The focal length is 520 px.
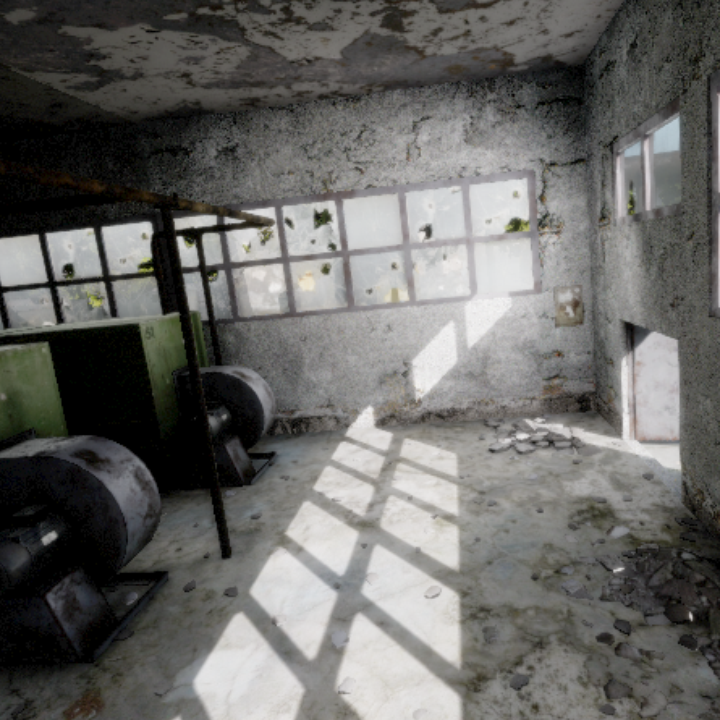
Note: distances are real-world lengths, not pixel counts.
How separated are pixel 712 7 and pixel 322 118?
7.31m

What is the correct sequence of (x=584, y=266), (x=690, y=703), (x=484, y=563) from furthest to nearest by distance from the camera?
(x=584, y=266) > (x=484, y=563) > (x=690, y=703)

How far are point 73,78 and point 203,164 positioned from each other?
2.83 meters

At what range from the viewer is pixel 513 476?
809 centimetres

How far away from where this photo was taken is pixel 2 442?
20.4 feet

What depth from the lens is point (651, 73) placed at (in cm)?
627

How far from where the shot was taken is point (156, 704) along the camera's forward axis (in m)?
4.75

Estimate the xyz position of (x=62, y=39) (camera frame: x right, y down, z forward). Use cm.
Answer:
(-392, -429, 730)

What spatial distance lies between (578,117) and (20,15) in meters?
8.86

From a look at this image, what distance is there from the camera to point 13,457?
5.86m

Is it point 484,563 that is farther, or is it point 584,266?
point 584,266

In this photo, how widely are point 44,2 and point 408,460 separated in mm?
8095

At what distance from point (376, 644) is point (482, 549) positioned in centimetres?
189

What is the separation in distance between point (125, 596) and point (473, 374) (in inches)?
287

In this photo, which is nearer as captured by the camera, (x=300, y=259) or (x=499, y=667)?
(x=499, y=667)

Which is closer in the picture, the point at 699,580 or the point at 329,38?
the point at 699,580

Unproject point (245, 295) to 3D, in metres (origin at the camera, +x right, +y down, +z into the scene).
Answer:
(-3.72, -2.19, 17.79)

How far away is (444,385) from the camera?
11125 millimetres

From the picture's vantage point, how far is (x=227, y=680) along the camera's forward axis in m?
4.87

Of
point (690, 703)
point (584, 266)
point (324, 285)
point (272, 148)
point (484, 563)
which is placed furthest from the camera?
point (324, 285)

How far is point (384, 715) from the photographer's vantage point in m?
4.18

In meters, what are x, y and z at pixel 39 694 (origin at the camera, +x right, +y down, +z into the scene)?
(-2.87, 3.04, 5.12)

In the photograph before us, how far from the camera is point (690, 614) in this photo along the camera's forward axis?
449 cm
